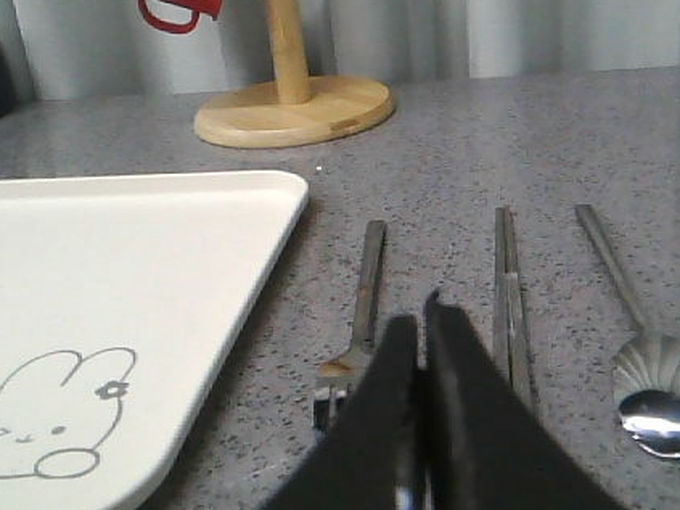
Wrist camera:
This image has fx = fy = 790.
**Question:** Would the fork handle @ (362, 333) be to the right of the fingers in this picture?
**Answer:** nope

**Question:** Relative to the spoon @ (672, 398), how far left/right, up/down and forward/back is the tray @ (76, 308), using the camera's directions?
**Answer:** 0.230 m left; 0.009 m up; 0.100 m forward

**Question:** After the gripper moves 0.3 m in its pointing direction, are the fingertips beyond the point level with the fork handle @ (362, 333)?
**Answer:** yep

